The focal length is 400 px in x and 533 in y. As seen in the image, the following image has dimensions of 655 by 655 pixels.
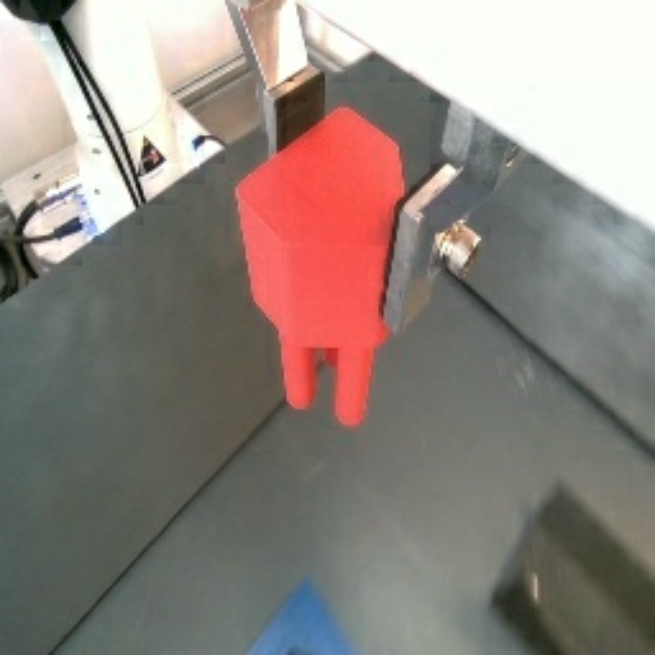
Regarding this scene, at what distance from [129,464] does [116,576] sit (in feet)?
0.26

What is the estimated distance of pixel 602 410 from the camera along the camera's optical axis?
459 mm

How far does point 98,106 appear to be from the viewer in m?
0.41

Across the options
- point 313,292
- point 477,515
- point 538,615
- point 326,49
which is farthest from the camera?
point 326,49

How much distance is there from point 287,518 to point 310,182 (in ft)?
1.06

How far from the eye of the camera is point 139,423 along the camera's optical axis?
0.38 meters

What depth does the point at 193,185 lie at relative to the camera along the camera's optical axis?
38.9cm

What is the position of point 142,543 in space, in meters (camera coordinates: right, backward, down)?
(-0.171, -0.382, 0.154)

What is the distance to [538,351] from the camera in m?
0.49

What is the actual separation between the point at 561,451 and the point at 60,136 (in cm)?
82.2

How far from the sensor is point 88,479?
355mm

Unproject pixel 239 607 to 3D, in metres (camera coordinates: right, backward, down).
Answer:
(-0.074, -0.367, 0.192)

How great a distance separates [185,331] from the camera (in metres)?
0.39

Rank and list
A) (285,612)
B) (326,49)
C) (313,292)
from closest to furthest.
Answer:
1. (313,292)
2. (285,612)
3. (326,49)

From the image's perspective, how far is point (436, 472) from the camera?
16.75 inches

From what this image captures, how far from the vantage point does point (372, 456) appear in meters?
0.43

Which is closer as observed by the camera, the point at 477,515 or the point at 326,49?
the point at 477,515

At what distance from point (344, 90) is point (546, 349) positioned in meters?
0.34

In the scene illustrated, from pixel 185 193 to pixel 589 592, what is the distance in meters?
0.47

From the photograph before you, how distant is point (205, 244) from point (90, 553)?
0.785ft

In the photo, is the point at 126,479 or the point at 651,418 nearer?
the point at 126,479

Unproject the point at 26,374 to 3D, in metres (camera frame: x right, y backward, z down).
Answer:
(-0.240, -0.325, 0.027)

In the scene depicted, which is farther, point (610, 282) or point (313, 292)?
point (610, 282)
